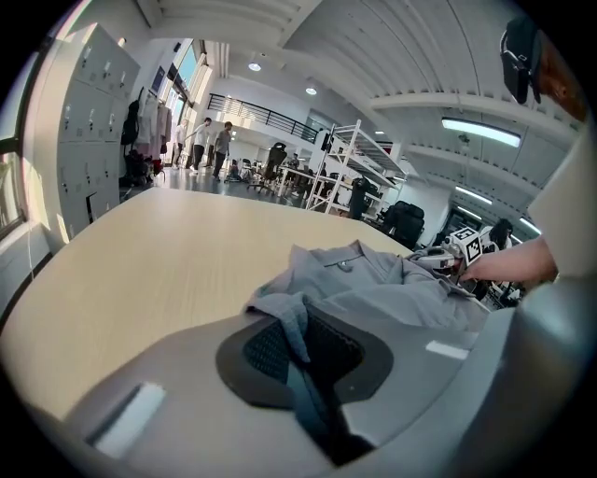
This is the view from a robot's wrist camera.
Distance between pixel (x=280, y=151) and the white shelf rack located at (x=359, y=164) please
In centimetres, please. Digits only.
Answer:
174.7
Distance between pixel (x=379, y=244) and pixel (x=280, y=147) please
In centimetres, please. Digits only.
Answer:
309.4
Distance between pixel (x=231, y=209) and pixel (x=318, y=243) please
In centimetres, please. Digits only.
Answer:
23.6
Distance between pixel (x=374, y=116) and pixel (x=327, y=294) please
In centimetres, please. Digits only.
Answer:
356.1
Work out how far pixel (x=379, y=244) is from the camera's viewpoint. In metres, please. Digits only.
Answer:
0.473
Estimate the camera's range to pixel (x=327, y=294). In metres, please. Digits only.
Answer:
0.142
